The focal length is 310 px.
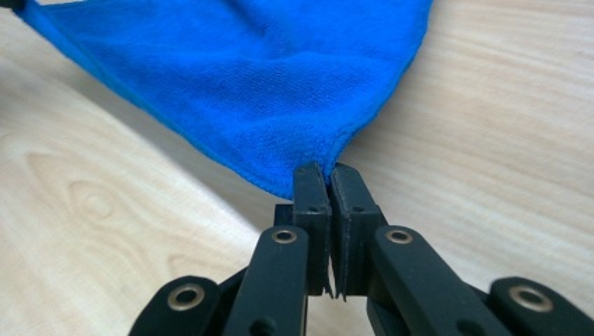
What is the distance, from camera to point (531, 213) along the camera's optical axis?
138 mm

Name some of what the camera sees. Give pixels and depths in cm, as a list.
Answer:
- cloth [259, 77]: 19.2 cm

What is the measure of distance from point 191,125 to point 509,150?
178 millimetres

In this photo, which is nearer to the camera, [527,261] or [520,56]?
[527,261]

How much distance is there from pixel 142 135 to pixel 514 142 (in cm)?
22.8

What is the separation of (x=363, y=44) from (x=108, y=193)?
0.628ft

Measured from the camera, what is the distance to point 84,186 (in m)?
0.19

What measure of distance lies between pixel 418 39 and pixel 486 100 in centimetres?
6.1

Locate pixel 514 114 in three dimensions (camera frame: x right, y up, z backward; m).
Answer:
(0.121, 0.030, -0.167)

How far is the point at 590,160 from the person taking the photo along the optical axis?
146 mm

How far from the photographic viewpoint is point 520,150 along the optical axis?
0.509 ft

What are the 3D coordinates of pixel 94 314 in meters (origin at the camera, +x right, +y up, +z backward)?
(-0.099, -0.072, -0.148)

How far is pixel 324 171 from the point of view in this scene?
0.389 ft

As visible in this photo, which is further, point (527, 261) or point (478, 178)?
point (478, 178)

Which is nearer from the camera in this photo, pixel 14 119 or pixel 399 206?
pixel 399 206

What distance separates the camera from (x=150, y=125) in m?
0.21

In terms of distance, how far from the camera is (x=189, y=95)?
7.95 inches

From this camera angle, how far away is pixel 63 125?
0.23 m
